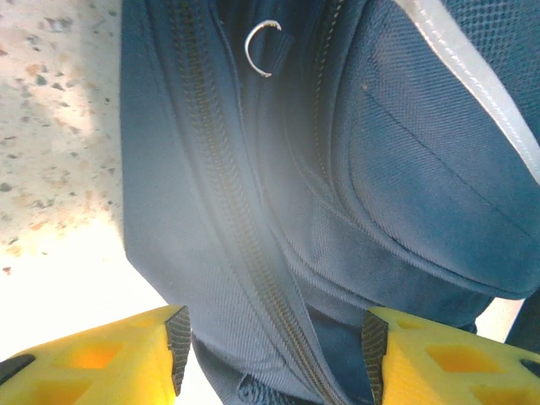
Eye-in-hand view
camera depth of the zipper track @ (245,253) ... 10 cm
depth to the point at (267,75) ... 10 cm
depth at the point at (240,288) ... 10 cm
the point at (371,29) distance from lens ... 10 cm
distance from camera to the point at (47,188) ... 10 cm
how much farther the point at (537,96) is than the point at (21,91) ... 4 cm
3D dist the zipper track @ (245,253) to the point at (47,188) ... 6 cm
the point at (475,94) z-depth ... 12 cm
